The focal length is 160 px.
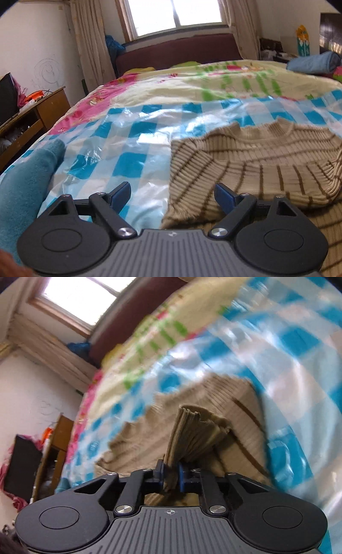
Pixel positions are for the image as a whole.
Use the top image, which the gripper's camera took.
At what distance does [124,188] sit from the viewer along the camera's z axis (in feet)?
0.406

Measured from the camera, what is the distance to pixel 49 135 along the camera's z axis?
546 mm

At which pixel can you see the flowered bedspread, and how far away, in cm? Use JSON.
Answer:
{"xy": [171, 85], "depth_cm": 58.4}

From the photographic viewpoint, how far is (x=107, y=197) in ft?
0.328

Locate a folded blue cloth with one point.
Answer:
(314, 61)

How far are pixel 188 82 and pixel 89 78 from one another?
76.19 inches

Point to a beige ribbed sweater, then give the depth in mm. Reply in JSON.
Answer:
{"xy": [256, 162], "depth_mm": 225}

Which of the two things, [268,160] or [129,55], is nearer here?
[268,160]

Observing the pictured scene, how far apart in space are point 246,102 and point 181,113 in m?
0.183

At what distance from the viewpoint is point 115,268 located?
0.039 meters

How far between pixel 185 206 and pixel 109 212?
4.67 inches

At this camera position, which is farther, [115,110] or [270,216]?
[115,110]

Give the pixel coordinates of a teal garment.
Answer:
[27,181]

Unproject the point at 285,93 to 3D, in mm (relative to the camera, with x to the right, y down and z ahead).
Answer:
(381, -182, 416)

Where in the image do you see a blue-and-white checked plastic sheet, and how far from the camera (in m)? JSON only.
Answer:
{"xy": [128, 144], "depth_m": 0.317}

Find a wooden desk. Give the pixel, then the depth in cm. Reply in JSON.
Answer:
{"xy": [42, 112], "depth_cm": 90.9}

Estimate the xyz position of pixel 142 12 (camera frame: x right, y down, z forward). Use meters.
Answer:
(-0.447, -2.007, 1.704)

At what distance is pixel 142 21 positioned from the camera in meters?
1.794

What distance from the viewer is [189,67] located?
928 mm

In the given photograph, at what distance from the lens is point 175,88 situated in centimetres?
53.7

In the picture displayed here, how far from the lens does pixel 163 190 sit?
220mm

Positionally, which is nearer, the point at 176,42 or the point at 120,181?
the point at 120,181

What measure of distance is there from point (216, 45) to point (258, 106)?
5.739 feet
